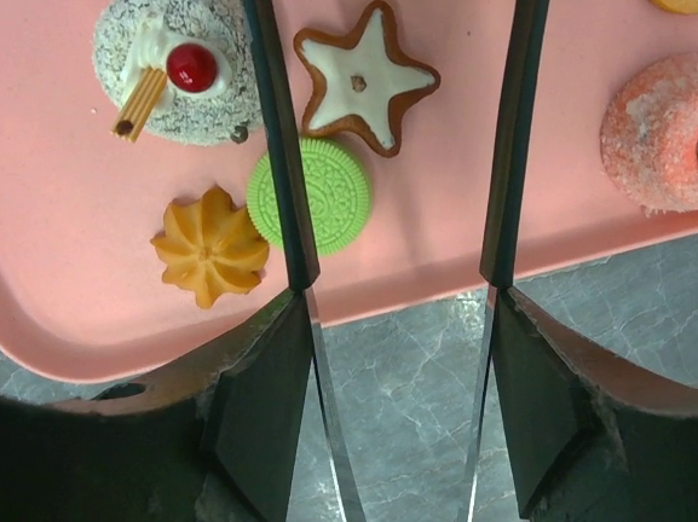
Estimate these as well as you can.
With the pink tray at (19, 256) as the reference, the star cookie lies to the right in the picture.
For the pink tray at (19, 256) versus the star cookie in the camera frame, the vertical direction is down.
